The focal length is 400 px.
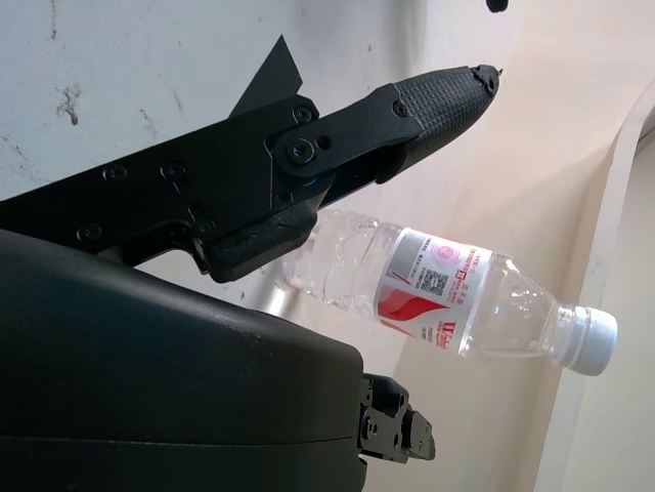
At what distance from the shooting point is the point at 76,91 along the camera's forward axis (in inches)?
4.38

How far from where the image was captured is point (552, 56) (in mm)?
1013

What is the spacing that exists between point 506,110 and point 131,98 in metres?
1.073

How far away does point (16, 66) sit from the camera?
98 millimetres

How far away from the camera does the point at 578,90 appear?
39.43 inches

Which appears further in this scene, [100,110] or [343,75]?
[343,75]

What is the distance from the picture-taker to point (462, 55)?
522 mm

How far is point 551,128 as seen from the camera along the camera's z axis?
1.011 m

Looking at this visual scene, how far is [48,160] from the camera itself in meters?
0.110

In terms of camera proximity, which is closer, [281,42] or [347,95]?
[281,42]

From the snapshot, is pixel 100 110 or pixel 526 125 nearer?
pixel 100 110

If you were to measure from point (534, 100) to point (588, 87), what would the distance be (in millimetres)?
130

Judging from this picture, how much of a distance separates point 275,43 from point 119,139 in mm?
92

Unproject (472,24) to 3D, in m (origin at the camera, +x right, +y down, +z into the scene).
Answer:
(0.180, -0.294, 0.527)

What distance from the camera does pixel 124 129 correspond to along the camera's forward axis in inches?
5.02

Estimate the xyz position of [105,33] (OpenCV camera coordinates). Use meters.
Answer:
(-0.066, -0.061, 0.114)

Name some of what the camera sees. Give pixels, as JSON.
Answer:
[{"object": "bottle", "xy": [440, 291]}]
